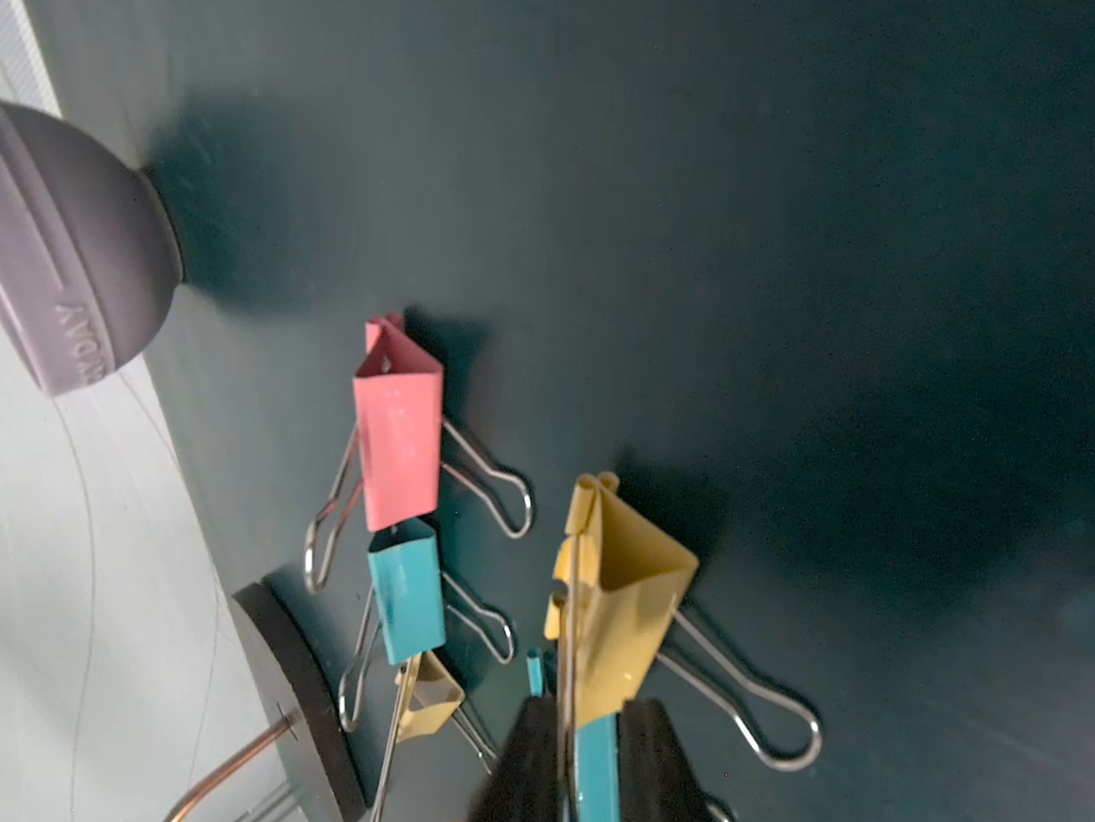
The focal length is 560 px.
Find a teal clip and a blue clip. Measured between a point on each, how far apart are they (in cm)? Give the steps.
Teal clip: at (597, 773), depth ≈ 12.9 cm
Blue clip: at (402, 555), depth ≈ 17.7 cm
Offset in the image plane ≈ 6.9 cm
Depth offset = 17.7 − 12.9 = 4.8 cm
Total distance = √(offset in the image plane² + depth offset²) = √(6.9² + 4.8²) = 8.4 cm
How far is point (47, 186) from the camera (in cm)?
21.3
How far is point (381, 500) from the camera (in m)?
0.16
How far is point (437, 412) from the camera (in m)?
0.15
